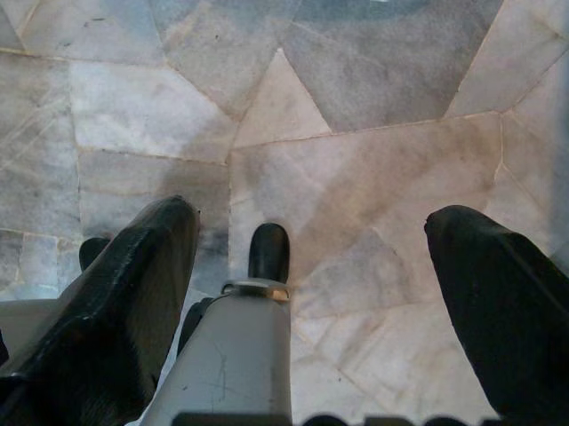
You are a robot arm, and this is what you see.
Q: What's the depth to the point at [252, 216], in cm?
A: 65.3 centimetres
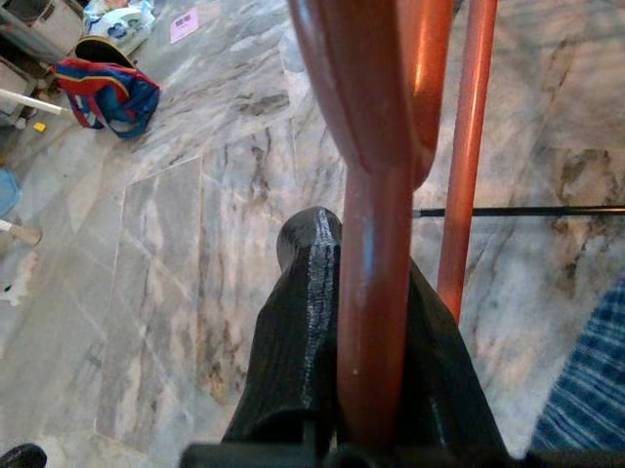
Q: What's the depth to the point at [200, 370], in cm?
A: 94.4 centimetres
